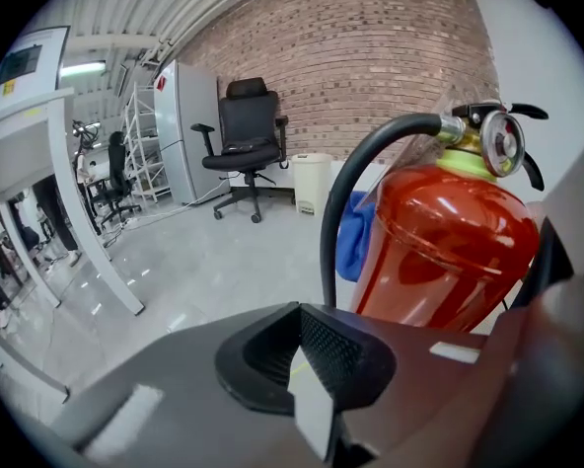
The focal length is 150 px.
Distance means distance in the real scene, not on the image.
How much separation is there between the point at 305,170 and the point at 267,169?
23.93 inches

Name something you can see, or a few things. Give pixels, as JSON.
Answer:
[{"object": "red fire extinguisher", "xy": [447, 248]}]

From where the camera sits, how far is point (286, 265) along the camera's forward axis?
610 mm

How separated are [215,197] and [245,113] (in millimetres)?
978

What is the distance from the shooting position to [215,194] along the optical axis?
61.86 inches

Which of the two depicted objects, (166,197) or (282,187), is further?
(166,197)

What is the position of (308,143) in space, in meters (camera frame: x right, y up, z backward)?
(0.138, 0.785, -1.165)

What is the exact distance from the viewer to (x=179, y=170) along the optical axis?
4.050ft

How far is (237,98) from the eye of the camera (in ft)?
3.242

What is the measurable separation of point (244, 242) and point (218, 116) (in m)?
1.583

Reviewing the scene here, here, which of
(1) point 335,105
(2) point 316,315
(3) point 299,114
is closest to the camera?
(2) point 316,315

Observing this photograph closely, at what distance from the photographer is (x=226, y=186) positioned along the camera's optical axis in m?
1.691

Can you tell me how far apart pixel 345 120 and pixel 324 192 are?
616mm

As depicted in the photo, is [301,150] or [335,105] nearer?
[335,105]

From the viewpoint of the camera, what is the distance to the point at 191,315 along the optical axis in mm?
409

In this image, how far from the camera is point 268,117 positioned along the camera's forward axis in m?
1.062

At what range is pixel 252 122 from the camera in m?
1.062

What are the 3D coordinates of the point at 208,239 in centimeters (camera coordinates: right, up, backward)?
(-50.1, -3.4, -83.1)
